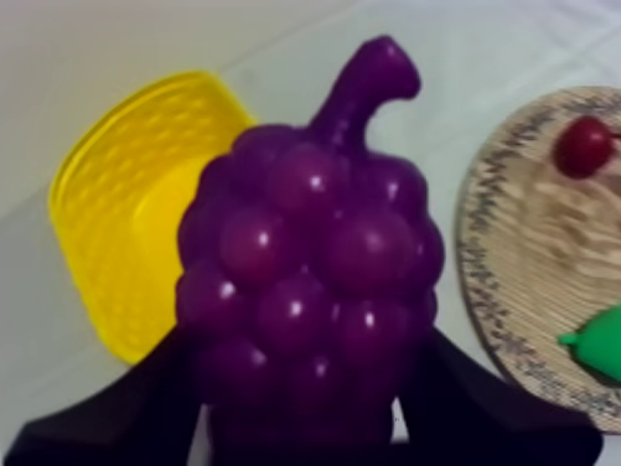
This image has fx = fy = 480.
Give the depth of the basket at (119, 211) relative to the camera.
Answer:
46.7 cm
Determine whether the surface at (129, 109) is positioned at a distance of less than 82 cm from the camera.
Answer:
yep
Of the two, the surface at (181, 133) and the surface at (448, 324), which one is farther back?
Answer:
the surface at (181, 133)
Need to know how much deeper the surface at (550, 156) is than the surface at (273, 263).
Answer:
31.2 cm
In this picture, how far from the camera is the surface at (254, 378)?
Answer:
10.2 cm
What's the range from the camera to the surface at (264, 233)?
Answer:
9.7 cm
